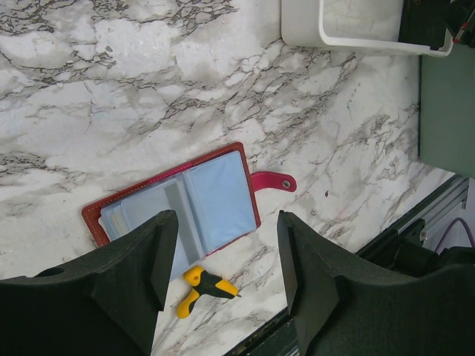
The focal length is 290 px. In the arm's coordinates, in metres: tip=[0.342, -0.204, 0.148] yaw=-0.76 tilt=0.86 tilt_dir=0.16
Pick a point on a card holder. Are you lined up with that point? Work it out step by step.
Card holder: pixel (210, 190)
Spot straight below the gripper: (145, 175)
Gap right in the image ≈ 0.059 m
Gap up in the image ≈ -0.020 m
Image right, in the arm's axes = (cos(yaw), sin(yaw)) = (cos(-0.76), sin(-0.76)) = (0.725, -0.689)
Image up, in the arm's axes = (-sin(yaw), cos(yaw)) = (0.689, 0.725)
Move = gap right · image right + gap up · image up = 0.059 · (0.725, -0.689) + (-0.020) · (0.689, 0.725) = (0.029, -0.055) m
New position = tip + move = (0.342, -0.204) + (0.029, -0.055) = (0.371, -0.259) m
Distance to move = √(0.029² + (-0.055)²) = 0.062 m
Lined up (within 0.02 m)? 0.062 ≥ 0.02, so no
